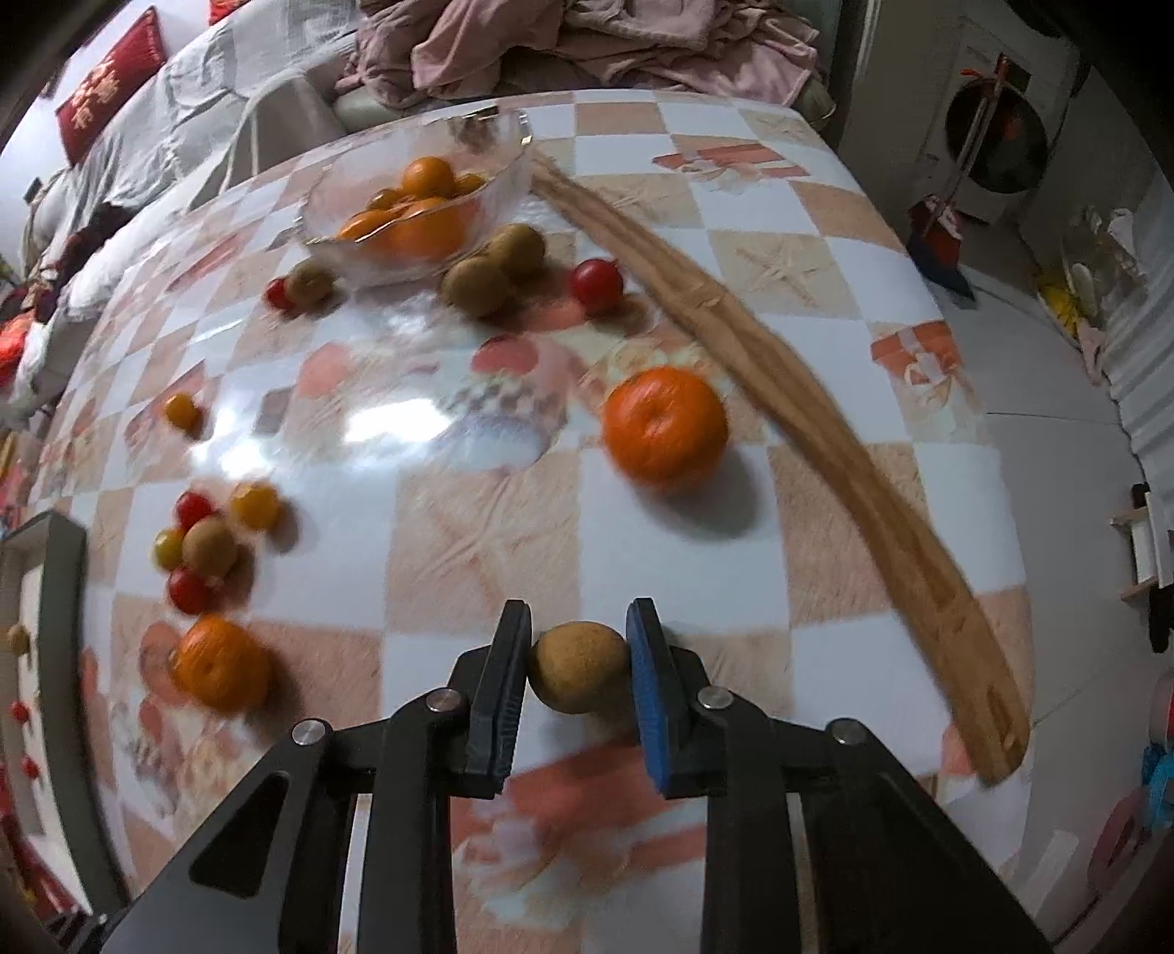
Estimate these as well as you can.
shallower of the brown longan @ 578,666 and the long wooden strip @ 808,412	brown longan
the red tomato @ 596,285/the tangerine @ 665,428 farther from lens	red tomato
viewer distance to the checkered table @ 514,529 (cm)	15
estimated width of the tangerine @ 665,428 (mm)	38
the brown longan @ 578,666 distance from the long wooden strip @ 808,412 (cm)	11
